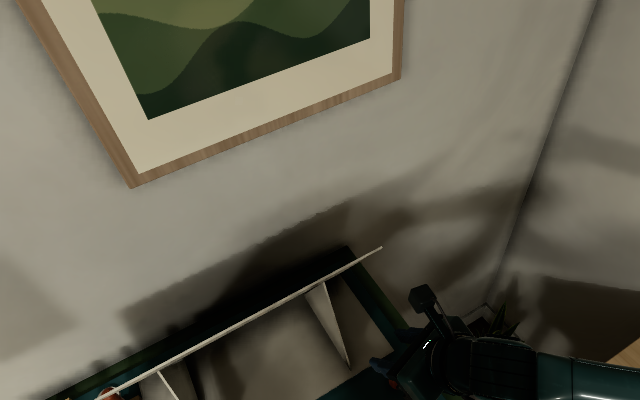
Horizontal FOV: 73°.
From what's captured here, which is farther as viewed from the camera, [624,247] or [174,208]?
[624,247]

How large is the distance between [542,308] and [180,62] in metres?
1.362

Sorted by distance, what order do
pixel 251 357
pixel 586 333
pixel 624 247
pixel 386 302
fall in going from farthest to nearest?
pixel 586 333, pixel 624 247, pixel 386 302, pixel 251 357

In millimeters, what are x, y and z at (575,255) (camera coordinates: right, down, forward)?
(697, 151, 1172)

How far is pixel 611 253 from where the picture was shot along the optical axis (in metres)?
1.063

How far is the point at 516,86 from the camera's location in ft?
2.917

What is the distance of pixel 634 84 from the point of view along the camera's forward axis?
0.844 metres

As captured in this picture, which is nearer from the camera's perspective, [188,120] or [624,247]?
[188,120]

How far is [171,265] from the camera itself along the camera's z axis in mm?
725

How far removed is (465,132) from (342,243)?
35.1 cm

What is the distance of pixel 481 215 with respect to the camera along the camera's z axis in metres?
1.189

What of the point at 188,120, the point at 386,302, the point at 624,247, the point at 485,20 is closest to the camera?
the point at 188,120

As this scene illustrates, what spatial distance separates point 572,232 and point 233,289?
0.900 m

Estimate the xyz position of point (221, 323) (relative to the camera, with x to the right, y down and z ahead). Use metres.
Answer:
(-0.191, 0.240, 0.834)

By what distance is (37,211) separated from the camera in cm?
54.8

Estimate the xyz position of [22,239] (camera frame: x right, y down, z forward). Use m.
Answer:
(-0.389, 0.052, 0.563)

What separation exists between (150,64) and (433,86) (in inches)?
19.15

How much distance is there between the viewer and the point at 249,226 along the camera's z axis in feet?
2.490

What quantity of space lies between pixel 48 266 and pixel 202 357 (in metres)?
0.314

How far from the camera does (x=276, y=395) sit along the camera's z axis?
0.729 m

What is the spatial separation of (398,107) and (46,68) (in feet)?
1.716

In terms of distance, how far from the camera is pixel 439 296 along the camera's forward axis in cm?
141.6

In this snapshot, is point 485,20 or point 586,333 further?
point 586,333
